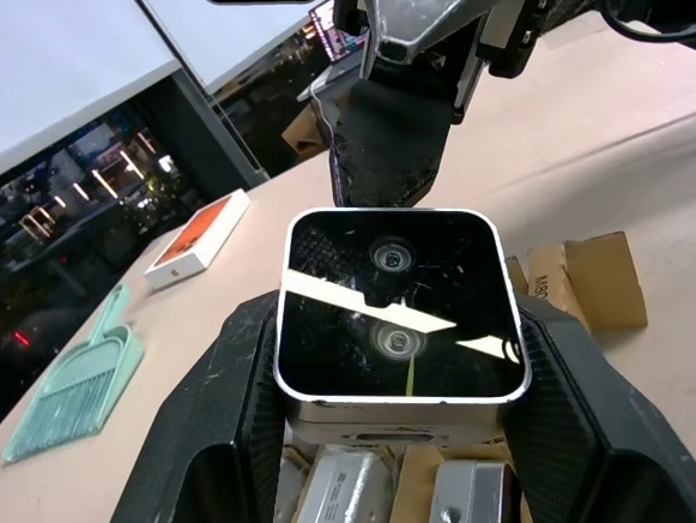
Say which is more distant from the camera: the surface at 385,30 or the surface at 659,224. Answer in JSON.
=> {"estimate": "surface at 659,224"}
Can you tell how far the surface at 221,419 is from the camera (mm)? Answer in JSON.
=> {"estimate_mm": 63}
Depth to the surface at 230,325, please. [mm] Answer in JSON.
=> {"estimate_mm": 86}
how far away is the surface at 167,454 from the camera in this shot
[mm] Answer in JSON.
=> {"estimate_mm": 60}
